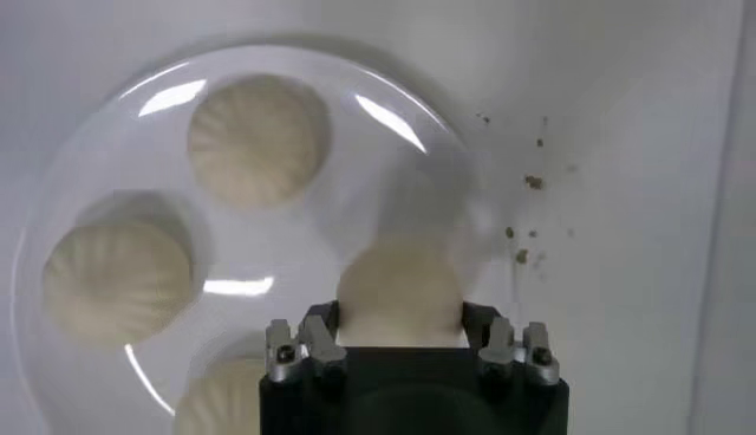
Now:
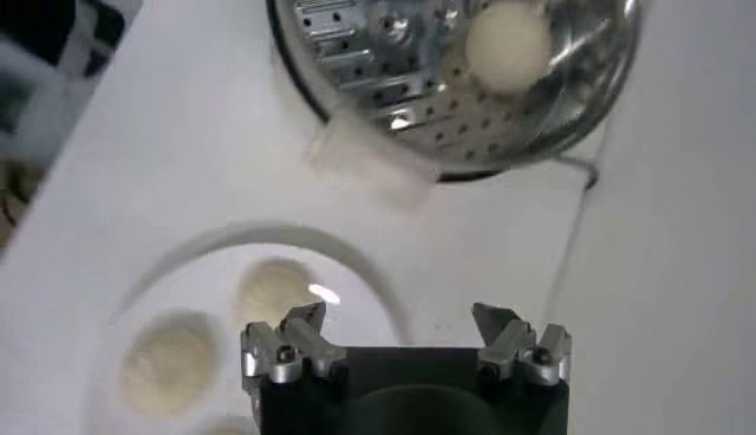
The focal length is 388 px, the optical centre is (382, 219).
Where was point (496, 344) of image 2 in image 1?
on the gripper
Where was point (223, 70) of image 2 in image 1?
out of view
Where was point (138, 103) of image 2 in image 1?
out of view
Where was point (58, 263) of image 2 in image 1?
out of view
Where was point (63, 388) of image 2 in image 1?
out of view
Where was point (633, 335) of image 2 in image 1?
out of view
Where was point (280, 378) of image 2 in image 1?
on the gripper
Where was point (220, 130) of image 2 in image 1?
out of view
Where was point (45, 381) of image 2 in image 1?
out of view
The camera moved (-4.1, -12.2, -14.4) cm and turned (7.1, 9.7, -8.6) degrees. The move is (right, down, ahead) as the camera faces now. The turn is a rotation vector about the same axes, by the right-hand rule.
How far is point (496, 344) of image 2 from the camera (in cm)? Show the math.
Match in image 1: it moves with the camera, so can't triangulate
Estimated depth ≈ 16.4 cm
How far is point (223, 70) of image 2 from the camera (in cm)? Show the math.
Match in image 1: out of view, so can't triangulate
Estimated depth ≈ 41.6 cm
